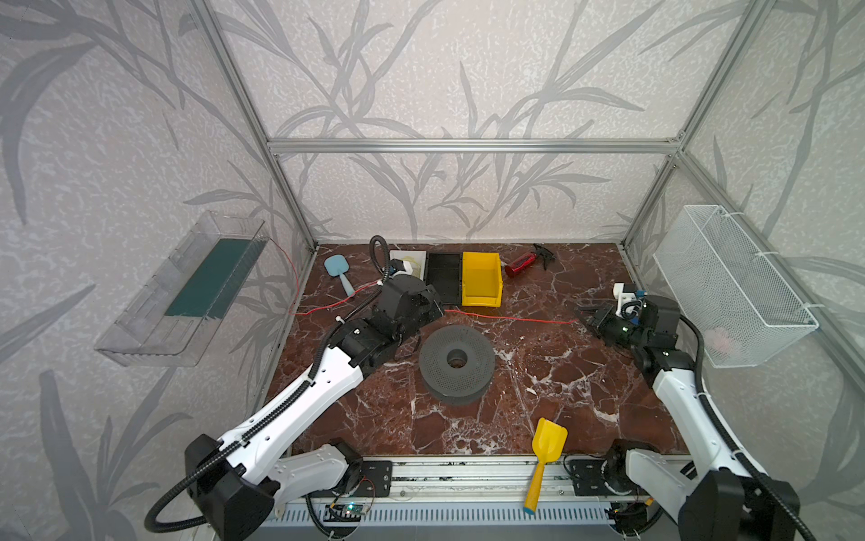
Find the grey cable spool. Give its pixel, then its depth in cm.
(458, 386), 82.5 cm
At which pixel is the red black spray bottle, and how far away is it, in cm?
(517, 263), 112.7 cm
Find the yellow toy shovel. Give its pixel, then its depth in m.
(548, 441), 0.796 m
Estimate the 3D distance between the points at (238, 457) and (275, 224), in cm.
81.4
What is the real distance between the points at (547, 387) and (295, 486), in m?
0.624
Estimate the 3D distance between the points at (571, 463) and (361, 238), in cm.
98.7
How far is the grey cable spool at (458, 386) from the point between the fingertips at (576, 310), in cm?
34.7
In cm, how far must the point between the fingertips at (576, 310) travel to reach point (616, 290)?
10.3
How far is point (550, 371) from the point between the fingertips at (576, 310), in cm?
21.0
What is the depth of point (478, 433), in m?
0.818
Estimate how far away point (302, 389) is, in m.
0.447
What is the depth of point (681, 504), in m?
0.456
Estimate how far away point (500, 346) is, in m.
0.968
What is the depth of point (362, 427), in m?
0.831
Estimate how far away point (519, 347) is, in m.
0.965
